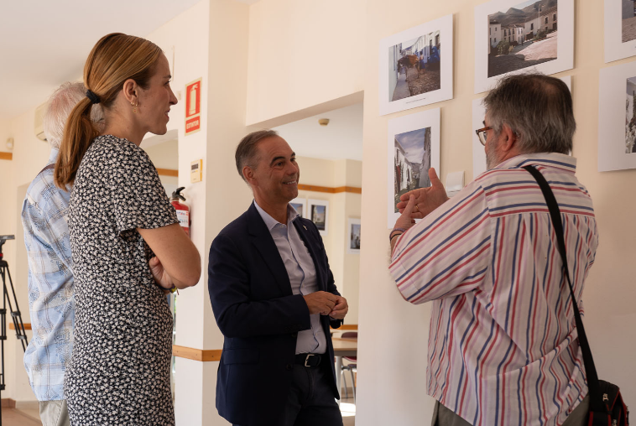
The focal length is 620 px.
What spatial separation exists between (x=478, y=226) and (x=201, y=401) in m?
3.07

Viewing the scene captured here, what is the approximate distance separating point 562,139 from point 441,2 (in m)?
1.16

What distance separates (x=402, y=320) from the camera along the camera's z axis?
2467 millimetres

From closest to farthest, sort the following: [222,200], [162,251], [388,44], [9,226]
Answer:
[162,251]
[388,44]
[222,200]
[9,226]

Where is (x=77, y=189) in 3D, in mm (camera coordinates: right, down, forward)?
(-539, -54, 1397)

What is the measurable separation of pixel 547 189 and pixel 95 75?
3.58 ft

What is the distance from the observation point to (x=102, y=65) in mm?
1498

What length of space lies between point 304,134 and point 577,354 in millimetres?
6309

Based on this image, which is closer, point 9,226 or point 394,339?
point 394,339

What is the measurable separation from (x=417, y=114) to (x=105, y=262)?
1.49m

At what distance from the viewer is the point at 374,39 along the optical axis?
271 cm

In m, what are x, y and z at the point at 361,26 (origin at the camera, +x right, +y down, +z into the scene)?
(0.23, -0.97, 3.24)

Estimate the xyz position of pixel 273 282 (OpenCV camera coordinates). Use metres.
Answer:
(-0.15, 0.24, 2.12)

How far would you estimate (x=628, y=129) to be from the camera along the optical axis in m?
1.78

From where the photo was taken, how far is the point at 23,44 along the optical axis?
17.0ft

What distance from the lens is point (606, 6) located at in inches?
73.0

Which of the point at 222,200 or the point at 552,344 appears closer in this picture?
the point at 552,344

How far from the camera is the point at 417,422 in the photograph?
236 centimetres

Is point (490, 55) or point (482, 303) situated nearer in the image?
point (482, 303)

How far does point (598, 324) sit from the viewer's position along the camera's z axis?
184cm

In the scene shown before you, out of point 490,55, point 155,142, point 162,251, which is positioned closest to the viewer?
point 162,251

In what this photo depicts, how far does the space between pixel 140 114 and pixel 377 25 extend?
1492 mm

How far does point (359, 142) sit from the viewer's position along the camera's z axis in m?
7.94
